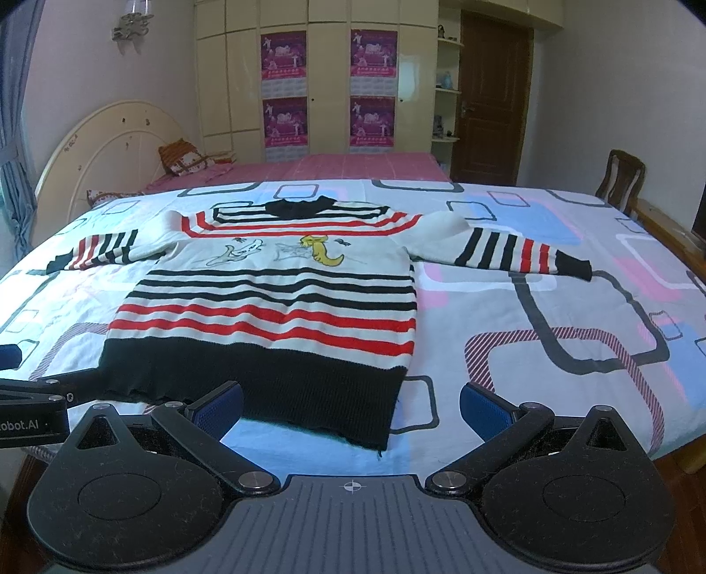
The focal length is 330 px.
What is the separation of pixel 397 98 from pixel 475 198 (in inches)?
89.23

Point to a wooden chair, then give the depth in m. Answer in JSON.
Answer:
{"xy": [620, 179], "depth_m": 1.746}

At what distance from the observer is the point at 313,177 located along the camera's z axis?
170.0 centimetres

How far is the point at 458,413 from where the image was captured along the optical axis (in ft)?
0.980

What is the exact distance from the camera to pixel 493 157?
3182mm

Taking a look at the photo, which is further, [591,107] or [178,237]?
[591,107]

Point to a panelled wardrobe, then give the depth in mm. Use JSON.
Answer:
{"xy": [327, 75], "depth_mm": 2310}

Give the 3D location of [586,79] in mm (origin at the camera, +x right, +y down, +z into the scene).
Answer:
(2073, -2017, 1834)

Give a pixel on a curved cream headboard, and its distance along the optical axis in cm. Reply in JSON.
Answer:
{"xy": [102, 150], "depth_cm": 124.9}

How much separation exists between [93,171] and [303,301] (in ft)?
5.426

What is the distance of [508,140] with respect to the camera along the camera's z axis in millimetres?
3059

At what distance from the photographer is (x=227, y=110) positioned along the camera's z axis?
2.415 m

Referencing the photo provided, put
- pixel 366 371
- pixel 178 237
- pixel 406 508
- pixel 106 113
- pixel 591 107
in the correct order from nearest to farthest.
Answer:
pixel 406 508 → pixel 366 371 → pixel 178 237 → pixel 106 113 → pixel 591 107

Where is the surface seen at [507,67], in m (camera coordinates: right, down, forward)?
(1.633, -2.531, 2.528)

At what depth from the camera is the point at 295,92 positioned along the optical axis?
7.847 ft

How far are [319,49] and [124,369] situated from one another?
289.2 centimetres

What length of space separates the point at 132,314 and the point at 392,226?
1.579 feet

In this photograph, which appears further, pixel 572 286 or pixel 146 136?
pixel 146 136

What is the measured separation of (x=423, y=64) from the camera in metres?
2.259

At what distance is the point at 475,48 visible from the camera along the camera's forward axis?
2.419 m
